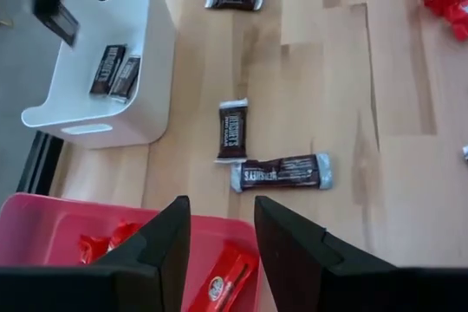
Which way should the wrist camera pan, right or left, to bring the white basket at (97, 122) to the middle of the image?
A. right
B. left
B.
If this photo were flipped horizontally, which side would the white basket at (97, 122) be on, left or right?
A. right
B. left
A.
